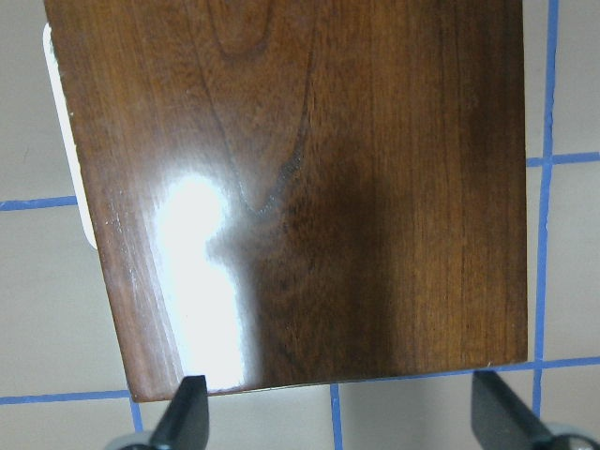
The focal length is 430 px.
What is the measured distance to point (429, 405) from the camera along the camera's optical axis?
1.710 feet

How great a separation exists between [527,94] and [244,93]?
33.7 centimetres

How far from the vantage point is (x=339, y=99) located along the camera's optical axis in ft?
0.81

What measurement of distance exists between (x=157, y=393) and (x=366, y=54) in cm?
24.6

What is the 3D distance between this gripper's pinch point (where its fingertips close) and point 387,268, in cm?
11.7

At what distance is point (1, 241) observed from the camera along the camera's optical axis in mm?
486

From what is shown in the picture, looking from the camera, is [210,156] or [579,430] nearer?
[210,156]

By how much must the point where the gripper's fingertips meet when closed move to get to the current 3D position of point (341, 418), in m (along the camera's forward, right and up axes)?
(0.365, 0.034, -0.177)

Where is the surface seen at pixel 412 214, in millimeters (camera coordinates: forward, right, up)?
(260, 65, 6)

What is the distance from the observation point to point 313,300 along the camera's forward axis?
0.27 meters

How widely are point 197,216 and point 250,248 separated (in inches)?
1.47

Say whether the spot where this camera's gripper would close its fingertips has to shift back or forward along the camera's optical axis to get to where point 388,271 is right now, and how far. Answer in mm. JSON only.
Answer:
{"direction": "forward", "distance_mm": 106}

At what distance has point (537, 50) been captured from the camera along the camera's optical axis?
43.6cm

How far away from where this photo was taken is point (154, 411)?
1.728 ft

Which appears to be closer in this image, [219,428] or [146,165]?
[146,165]

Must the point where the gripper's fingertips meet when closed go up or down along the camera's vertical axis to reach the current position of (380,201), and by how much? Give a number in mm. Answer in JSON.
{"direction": "up", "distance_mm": 72}

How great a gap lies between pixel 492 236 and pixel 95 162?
0.24m

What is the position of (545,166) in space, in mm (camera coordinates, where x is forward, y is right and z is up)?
(461, 257, 62)

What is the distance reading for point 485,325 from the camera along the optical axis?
0.27 m

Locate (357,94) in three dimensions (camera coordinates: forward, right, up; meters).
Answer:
(0.246, 0.030, 0.074)

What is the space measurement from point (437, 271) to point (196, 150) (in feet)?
0.53

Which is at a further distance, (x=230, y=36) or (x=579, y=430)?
(x=579, y=430)

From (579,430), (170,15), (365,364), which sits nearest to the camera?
(170,15)

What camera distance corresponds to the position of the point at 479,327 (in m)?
0.27

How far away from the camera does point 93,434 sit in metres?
0.54

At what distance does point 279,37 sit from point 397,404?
17.52 inches

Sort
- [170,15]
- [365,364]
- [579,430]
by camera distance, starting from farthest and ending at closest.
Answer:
[579,430]
[365,364]
[170,15]
